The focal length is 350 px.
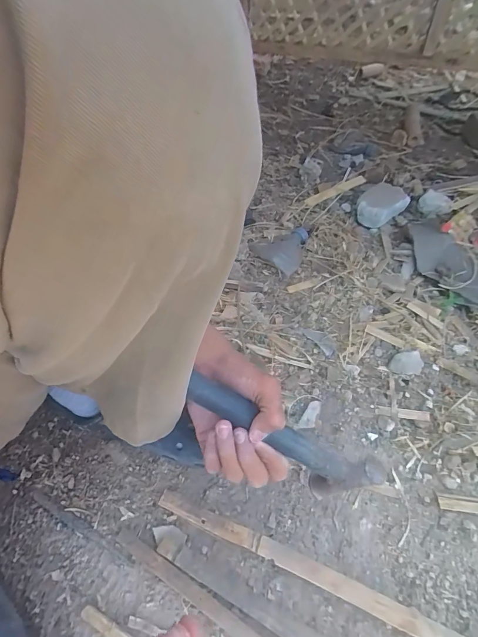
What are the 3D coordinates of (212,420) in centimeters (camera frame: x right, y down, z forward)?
(-2.7, 10.6, 36.5)

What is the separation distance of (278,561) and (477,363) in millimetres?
430

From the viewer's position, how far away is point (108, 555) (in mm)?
409

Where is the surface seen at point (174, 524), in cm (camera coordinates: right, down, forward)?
(-7.8, 25.0, 42.8)

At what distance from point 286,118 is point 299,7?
49.2cm

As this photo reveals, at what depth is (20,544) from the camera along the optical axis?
414 millimetres

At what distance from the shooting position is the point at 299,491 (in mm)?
456

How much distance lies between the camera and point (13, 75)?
0.219ft

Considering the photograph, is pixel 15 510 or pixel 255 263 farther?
pixel 255 263

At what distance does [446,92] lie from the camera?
123.1cm

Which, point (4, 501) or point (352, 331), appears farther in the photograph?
point (352, 331)

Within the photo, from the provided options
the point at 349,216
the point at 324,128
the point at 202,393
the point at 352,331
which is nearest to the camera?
the point at 202,393

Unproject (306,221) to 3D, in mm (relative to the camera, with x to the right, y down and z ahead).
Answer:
(149, -214, 778)

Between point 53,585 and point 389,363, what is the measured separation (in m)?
0.517

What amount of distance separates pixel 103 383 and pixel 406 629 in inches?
15.06

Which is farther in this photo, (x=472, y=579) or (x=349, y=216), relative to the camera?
(x=349, y=216)

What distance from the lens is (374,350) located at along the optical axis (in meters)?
0.564

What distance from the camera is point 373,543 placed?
1.378ft

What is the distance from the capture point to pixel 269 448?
0.340 metres

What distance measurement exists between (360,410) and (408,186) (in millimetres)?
605

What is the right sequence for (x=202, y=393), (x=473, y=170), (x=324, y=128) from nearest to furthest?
1. (x=202, y=393)
2. (x=473, y=170)
3. (x=324, y=128)

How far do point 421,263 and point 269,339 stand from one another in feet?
1.241

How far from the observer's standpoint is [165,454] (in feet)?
1.489
